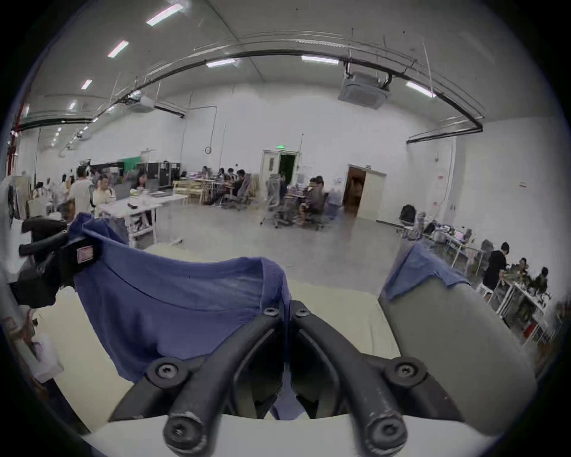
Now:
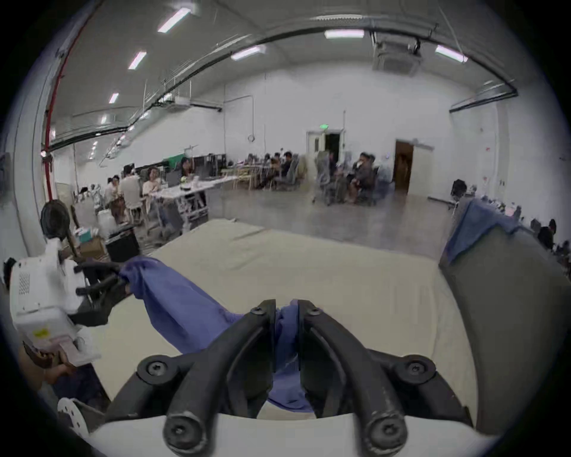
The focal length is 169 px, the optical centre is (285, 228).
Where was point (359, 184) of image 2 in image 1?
[308, 208]
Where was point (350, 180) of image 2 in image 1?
[299, 203]
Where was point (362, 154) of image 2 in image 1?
[312, 180]
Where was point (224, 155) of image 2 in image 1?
[179, 164]
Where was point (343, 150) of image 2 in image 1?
[296, 172]
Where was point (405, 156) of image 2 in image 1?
[358, 179]
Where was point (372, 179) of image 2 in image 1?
[321, 204]
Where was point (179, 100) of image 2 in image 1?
[145, 101]
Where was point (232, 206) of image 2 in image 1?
[179, 224]
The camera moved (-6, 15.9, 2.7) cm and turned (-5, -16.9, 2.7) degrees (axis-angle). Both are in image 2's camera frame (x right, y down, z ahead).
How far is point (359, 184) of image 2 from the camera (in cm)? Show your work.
Match in image 1: (308, 208)
Lens distortion: too large to triangulate
Depth ≈ 372.6 cm
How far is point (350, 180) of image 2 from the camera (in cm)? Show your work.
Match in image 1: (299, 203)
Lens distortion: small
With the camera's turn undone = (299, 203) rotated by (5, 16.9, -2.7) degrees = (351, 183)
Disparity in y = 183 - 180 = 3 px, too small to triangulate
Depth ≈ 388.4 cm
